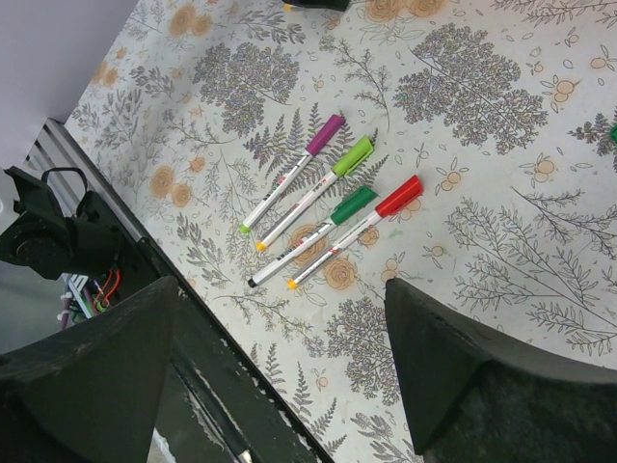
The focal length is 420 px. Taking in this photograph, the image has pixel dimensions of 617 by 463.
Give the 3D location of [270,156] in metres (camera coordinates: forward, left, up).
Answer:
(0.418, 0.039, 0.075)

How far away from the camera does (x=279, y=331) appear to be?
1.221 ft

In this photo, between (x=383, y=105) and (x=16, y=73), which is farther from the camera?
(x=16, y=73)

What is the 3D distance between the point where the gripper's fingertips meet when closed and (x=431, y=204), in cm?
21.8

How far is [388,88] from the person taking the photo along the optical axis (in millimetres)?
374

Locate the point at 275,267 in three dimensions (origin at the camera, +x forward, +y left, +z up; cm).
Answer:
(37.8, 3.1, -3.3)

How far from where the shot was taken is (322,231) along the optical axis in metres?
0.366

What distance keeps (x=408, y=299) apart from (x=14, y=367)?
96 millimetres

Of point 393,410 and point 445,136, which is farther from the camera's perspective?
point 445,136

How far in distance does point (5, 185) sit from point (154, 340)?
336mm

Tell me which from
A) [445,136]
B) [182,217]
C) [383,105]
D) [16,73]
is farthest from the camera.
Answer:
[16,73]

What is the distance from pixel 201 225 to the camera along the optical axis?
443 millimetres

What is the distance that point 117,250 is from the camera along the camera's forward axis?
477 millimetres

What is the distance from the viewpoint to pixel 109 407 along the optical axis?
0.290 feet

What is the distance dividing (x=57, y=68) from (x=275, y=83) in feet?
1.314

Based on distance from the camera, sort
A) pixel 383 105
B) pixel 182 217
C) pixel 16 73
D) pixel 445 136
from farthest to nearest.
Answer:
pixel 16 73, pixel 182 217, pixel 383 105, pixel 445 136

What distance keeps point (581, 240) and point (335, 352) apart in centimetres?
19.3

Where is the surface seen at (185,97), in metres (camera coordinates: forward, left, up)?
(0.497, 0.149, 0.161)

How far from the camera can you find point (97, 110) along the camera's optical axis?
0.582m

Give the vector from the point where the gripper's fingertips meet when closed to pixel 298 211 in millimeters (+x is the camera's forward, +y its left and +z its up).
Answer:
(233, 0, 37)

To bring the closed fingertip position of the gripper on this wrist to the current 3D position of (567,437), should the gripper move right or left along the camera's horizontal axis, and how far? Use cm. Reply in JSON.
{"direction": "right", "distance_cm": 4.5}

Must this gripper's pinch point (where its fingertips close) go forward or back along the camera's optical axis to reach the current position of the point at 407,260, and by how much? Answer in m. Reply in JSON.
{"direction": "forward", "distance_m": 0.185}

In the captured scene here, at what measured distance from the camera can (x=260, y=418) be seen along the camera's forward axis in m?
0.362

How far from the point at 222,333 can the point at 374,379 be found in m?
0.158

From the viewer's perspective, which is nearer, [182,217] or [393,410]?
[393,410]

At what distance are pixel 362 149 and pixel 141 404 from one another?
29.5cm

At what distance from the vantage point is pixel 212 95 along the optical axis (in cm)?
47.7
